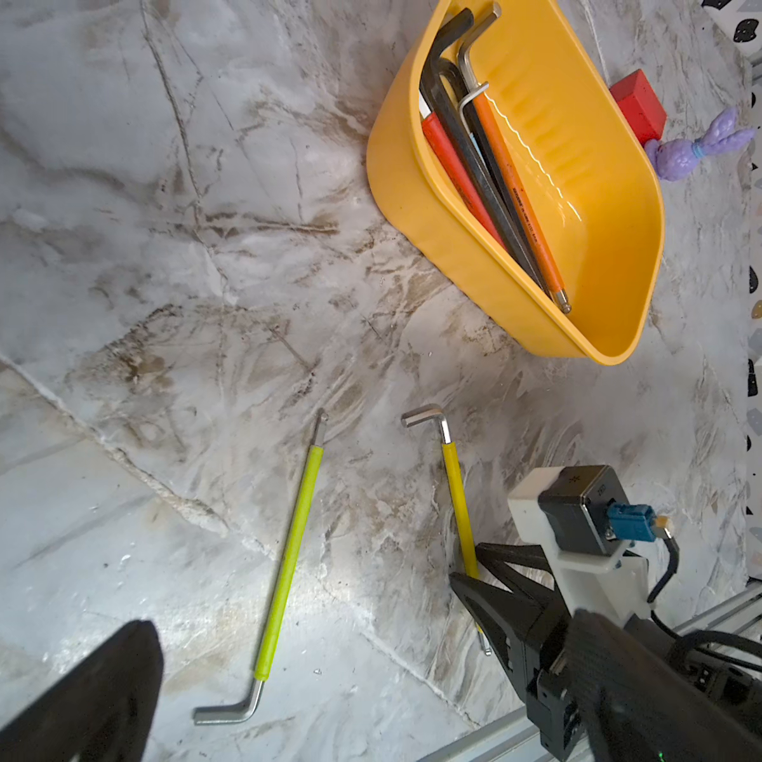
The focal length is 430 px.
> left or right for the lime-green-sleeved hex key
left
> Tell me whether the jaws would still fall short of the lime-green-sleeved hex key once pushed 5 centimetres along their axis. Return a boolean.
true
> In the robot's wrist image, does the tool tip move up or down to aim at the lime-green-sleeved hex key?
down
